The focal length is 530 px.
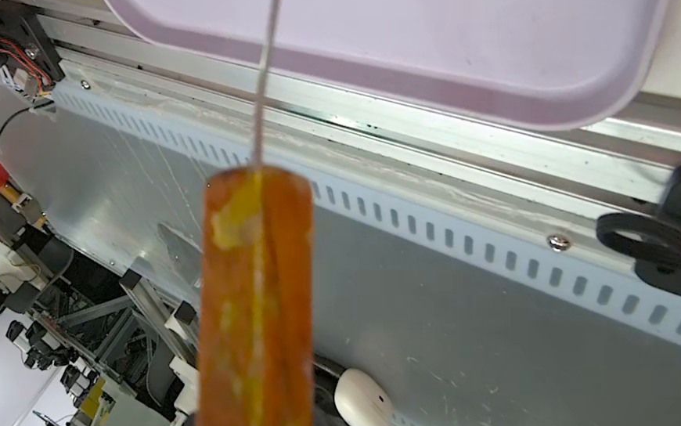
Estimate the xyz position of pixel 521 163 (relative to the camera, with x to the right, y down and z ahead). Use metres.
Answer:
(0.081, -0.023, 0.258)

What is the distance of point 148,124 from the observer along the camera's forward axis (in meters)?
0.407

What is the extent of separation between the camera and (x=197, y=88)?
0.335 m

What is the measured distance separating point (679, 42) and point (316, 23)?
140mm

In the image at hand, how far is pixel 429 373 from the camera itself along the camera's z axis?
0.506 m

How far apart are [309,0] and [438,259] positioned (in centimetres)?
18.1

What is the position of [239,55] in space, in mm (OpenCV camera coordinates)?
(-58, -82, 280)

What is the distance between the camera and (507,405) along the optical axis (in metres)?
0.468

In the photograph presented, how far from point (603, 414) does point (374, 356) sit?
202 millimetres

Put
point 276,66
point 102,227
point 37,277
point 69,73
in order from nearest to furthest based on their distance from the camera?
point 276,66, point 69,73, point 102,227, point 37,277

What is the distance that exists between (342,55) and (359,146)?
6.1cm

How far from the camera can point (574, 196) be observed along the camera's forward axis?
26.1 centimetres

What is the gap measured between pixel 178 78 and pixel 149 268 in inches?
17.59

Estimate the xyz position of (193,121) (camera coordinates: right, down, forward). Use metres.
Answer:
(-0.109, -0.063, 0.368)

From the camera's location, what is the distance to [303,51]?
0.265 meters

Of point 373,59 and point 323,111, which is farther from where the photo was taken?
point 323,111

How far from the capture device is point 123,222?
0.635 m

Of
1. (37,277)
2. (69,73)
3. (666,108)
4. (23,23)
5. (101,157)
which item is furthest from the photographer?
(37,277)

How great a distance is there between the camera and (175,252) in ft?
2.010

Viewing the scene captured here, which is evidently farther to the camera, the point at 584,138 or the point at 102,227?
the point at 102,227

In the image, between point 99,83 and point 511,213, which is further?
point 99,83

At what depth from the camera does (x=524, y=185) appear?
0.881 feet

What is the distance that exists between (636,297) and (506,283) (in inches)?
2.56
